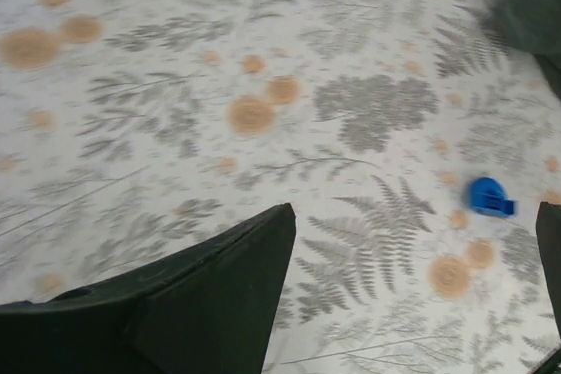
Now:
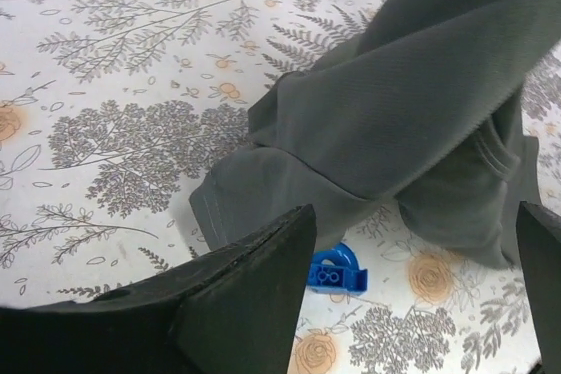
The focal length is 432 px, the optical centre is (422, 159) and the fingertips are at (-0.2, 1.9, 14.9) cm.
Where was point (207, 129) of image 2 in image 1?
[401, 95]
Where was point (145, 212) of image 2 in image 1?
[372, 152]
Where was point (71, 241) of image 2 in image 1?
[335, 168]
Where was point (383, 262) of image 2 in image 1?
[524, 196]
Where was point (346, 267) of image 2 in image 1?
[500, 197]
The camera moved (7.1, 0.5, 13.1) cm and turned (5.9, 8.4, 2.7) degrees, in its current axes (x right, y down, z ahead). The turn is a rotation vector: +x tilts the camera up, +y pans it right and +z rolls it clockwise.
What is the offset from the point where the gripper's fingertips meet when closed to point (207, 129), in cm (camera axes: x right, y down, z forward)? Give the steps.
In image 1: (401, 95)
Lens distortion: small
Without the rotation = (401, 95) rotated by (-5.9, -8.4, -2.7) degrees = (335, 142)
Disparity in x = 335 - 207 = 128 px
Pixels from centre = 335 - 422 = -87 px
Depth = (focal length * move right - pixels from centre * move ahead) / disparity = (432 * 7.1 - (-87) * 13.1) / 128 = (3067.2 - (-1139.7)) / 128 = 4206.9 / 128 = 32.9 cm
Right of the camera = (x - centre x) * depth / focal length = (207 - 422) * 32.9 / 432 = -16.4 cm
Down from the camera = (y - centre y) * depth / focal length = (129 - 159) * 32.9 / 432 = -2.3 cm
Offset = (right, down, depth) - fingertips = (-16.4, -2.3, 32.9) - (-0.2, 1.9, 14.9) = (-16.2, -4.2, 18.0) cm
Is that point where the fingertips would close? no
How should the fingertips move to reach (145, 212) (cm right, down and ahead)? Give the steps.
In image 1: (372, 152)
Lens distortion: small
Without the rotation = (372, 152) rotated by (-5.9, -8.4, -2.7) degrees = (307, 201)
Disparity in x = 307 - 145 = 162 px
Pixels from centre = 307 - 422 = -115 px
Depth = (focal length * move right - pixels from centre * move ahead) / disparity = (432 * 7.1 - (-115) * 13.1) / 162 = (3067.2 - (-1506.5)) / 162 = 4573.7 / 162 = 28.2 cm
Right of the camera: about -18.3 cm
Down from the camera: about 3.5 cm
Offset = (right, down, depth) - fingertips = (-18.3, 3.5, 28.2) - (-0.2, 1.9, 14.9) = (-18.1, 1.6, 13.3) cm
Is that point where the fingertips would close? no
